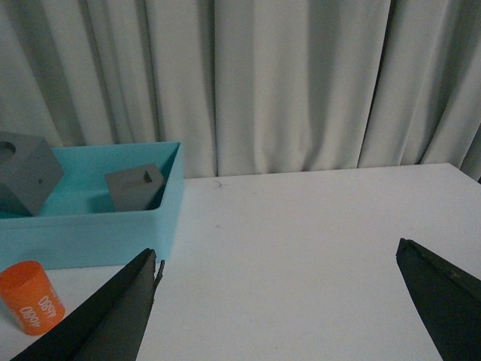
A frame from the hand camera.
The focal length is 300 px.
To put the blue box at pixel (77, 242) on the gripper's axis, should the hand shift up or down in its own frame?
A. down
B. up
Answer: A
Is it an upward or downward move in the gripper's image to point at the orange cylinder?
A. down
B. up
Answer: A
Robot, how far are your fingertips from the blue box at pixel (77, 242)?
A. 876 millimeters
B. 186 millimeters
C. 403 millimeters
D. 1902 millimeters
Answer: C
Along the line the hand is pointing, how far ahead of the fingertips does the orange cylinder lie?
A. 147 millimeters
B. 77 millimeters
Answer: A
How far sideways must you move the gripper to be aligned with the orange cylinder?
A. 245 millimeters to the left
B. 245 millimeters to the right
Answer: A
